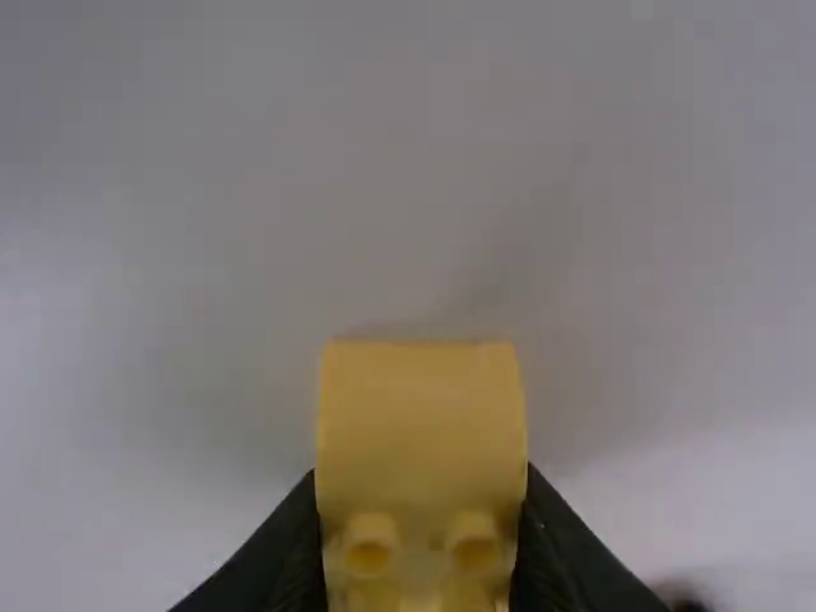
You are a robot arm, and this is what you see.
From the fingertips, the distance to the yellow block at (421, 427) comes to 1.1 in.
